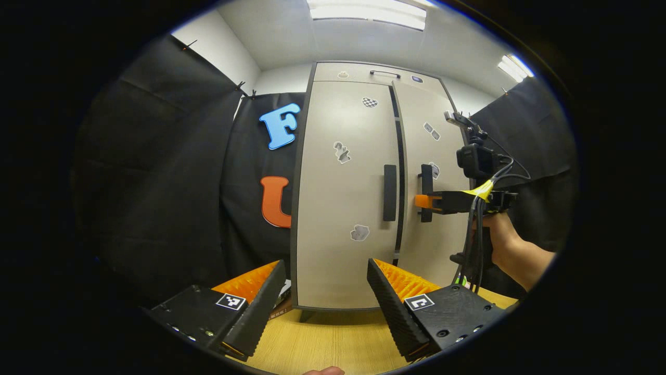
If you stretched a string from the spot at pixel [449, 174] straight to the spot at pixel [215, 109], how long would it be?
Answer: Approximately 40.8 inches
Estimate the camera's range to the spot at pixel [345, 283].
Answer: Approximately 13.9 inches
Of the spot at pixel [277, 71] and the spot at pixel [400, 262], is the latter farther from the camera? Reply YES or NO.
Answer: NO
Depth estimate for the spot at pixel [440, 112], please.
Answer: Approximately 15.0 inches
